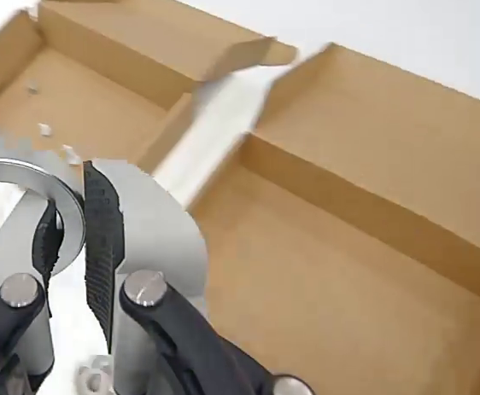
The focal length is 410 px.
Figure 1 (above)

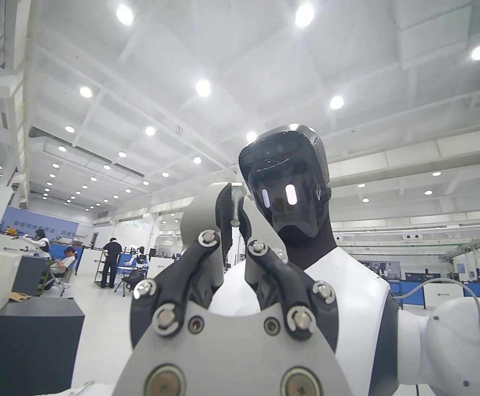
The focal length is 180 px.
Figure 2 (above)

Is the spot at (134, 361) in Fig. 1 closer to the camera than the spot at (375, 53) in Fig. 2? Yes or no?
Yes.
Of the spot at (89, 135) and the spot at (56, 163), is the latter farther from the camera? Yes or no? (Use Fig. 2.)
Yes.
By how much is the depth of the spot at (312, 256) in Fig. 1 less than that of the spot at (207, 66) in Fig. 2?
1.975m.
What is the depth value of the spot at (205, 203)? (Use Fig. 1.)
0.472m.
